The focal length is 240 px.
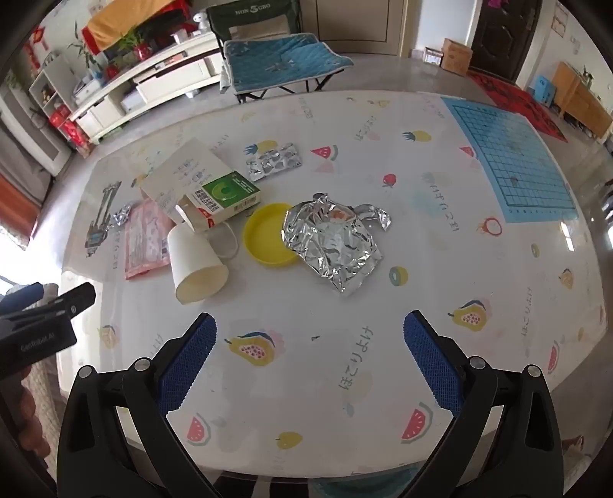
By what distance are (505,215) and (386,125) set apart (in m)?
0.277

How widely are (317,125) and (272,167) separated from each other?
129 millimetres

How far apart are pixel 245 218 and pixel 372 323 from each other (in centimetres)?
22.7

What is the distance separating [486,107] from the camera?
420mm

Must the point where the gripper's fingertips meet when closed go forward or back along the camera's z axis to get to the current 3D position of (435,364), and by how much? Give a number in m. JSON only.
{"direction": "back", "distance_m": 0.054}

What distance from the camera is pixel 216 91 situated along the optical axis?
1217 millimetres

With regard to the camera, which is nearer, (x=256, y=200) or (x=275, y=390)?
(x=275, y=390)

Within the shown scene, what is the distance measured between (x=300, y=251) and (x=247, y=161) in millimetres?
203

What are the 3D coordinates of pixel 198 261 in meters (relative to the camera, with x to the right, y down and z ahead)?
(-0.128, 0.014, 0.255)

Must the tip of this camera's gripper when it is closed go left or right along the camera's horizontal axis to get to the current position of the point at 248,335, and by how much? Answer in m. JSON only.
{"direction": "left", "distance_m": 0.075}

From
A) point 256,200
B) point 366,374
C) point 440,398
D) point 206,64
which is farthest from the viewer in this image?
point 206,64

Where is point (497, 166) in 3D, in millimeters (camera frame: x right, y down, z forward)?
(385, -170, 344)

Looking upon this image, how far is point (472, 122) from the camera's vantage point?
392 millimetres

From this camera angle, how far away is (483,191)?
32.3cm

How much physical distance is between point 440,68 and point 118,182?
2088 mm

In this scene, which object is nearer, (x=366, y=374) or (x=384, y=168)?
(x=366, y=374)

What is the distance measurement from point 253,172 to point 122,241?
0.287 meters

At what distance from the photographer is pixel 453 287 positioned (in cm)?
27.3

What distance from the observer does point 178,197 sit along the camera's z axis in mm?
324

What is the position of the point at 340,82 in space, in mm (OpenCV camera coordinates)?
(191, -995, 1147)

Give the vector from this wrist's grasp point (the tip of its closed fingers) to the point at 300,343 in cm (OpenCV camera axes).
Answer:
(-1.0, 7.6, 13.7)

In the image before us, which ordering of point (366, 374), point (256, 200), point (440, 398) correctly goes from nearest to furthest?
point (440, 398), point (366, 374), point (256, 200)

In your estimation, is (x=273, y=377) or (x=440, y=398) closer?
(x=440, y=398)

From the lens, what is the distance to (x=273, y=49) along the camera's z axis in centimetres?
70.8

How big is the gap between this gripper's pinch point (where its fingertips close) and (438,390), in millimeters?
80

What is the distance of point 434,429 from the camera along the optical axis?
0.205 meters

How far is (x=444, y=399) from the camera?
0.064 metres
